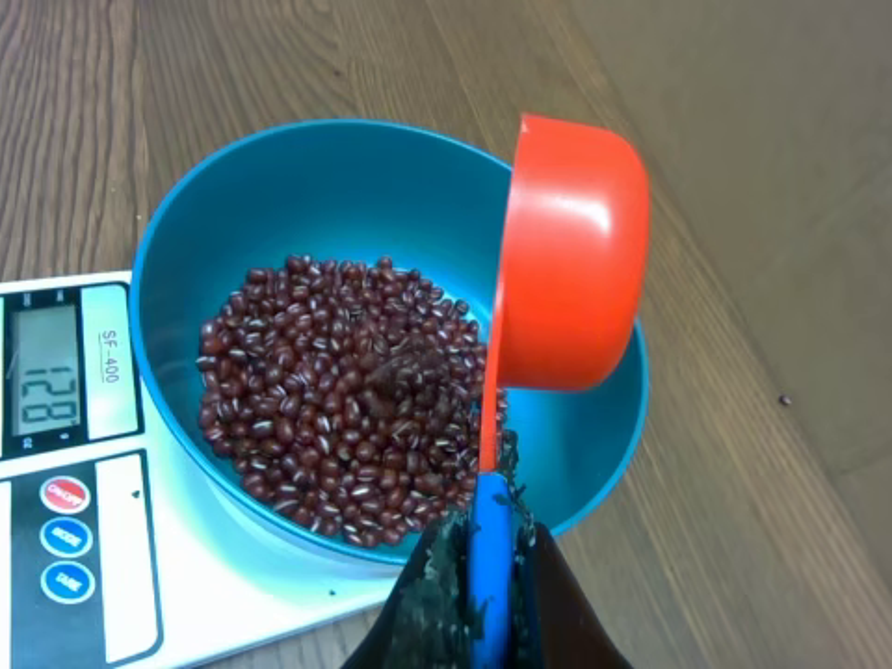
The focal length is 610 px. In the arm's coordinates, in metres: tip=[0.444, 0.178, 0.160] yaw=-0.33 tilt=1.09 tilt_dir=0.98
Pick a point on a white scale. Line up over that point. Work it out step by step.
White scale: pixel (95, 564)
Where the gripper would land: (307, 661)
Gap right in the picture: about -0.075 m
Gap up in the picture: about 0.022 m
Picture right, in the arm's axes = (cos(yaw), sin(yaw)) = (cos(-0.33), sin(-0.33)) = (0.946, -0.324)
Picture up, in the arm's axes = (-sin(yaw), cos(yaw)) = (0.324, 0.946)
Move = gap right * picture right + gap up * picture up = -0.075 * (0.946, -0.324) + 0.022 * (0.324, 0.946) = (-0.064, 0.045) m
New position = tip + move = (0.444, 0.178) + (-0.064, 0.045) = (0.380, 0.223) m
Distance to move = sqrt((-0.064)^2 + 0.045^2) = 0.078 m
Lined up before the move (within 0.02 m)? 0.078 >= 0.02, so no
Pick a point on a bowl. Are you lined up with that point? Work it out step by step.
Bowl: pixel (339, 188)
Where the gripper would land: (307, 661)
Gap right in the picture: about -0.031 m, after correcting for the viewing angle (in raw pixels, the point is right of the landing spot)
Gap up in the picture: about 0.162 m
Picture right, in the arm's axes = (cos(yaw), sin(yaw)) = (cos(-0.33), sin(-0.33)) = (0.946, -0.324)
Picture up, in the arm's axes = (-sin(yaw), cos(yaw)) = (0.324, 0.946)
Move = gap right * picture right + gap up * picture up = -0.031 * (0.946, -0.324) + 0.162 * (0.324, 0.946) = (0.023, 0.163) m
New position = tip + move = (0.444, 0.178) + (0.023, 0.163) = (0.467, 0.341) m
Distance to move = sqrt(0.023^2 + 0.163^2) = 0.165 m
Lined up (within 0.02 m)? 0.165 >= 0.02, so no
